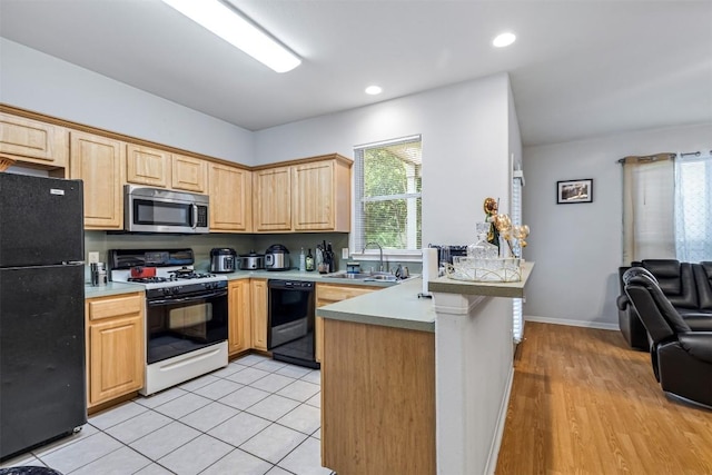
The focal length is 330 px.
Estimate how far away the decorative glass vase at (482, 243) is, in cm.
139.7
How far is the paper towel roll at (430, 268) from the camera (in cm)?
168.9
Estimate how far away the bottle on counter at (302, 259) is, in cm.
398.2
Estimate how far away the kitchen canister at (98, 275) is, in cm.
276.0
